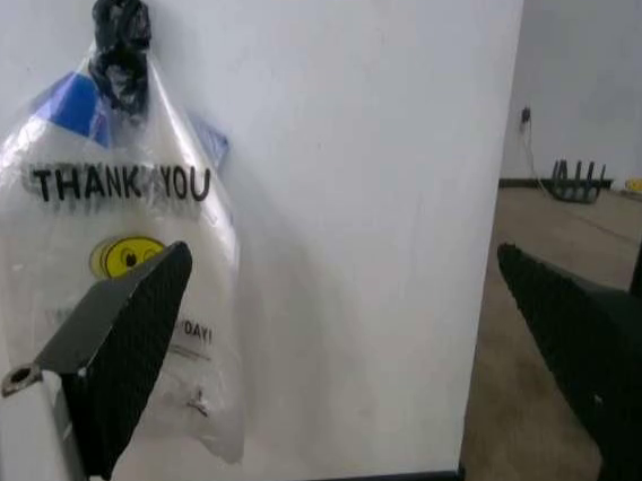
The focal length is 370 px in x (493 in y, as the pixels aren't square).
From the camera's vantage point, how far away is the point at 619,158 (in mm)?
2725

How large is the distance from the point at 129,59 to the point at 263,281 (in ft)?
0.893

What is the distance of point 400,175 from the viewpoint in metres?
0.519

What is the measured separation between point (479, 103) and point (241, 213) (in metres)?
0.344

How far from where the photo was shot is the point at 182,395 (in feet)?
1.643

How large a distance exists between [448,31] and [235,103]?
0.924 ft

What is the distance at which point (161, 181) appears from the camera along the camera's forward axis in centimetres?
45.0

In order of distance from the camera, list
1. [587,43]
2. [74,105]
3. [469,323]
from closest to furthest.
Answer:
[74,105], [469,323], [587,43]

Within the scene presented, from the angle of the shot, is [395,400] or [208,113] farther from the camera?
[395,400]

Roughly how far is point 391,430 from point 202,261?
1.287 feet

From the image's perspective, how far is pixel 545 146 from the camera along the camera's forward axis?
2.639 metres

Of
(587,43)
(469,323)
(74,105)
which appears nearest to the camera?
(74,105)

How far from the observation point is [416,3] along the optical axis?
0.466m

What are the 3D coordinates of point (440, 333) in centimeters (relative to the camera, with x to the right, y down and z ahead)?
(19.0, 11.2, 59.2)

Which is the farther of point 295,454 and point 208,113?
point 295,454

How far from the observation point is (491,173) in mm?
533

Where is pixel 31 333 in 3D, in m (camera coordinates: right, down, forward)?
(-0.386, 0.093, 0.464)

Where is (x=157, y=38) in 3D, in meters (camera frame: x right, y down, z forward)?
(-0.199, -0.185, 0.438)

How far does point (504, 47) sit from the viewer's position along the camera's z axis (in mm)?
492

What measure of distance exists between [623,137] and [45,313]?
3.425m

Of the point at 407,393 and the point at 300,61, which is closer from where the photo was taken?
the point at 300,61

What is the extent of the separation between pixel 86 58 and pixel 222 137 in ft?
0.578

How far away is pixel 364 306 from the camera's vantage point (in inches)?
22.17
